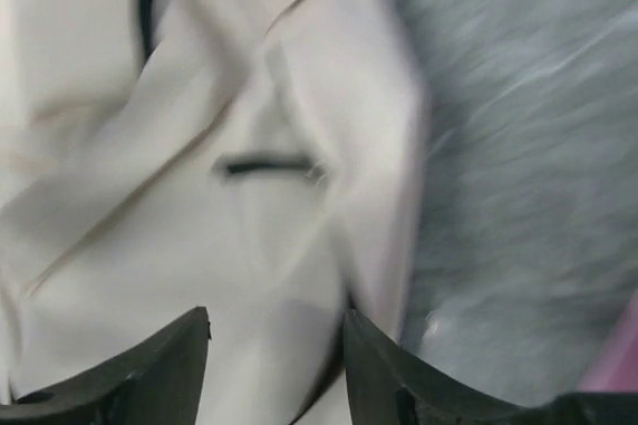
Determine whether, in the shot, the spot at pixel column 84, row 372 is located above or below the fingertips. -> In the shot, the spot at pixel column 84, row 372 is below the fingertips.
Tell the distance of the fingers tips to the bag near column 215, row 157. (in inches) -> Around 4.1 in, I'd say.
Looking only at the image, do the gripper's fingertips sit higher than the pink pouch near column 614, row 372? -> Yes.
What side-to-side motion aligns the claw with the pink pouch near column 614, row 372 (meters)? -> 0.123 m right, roughly.
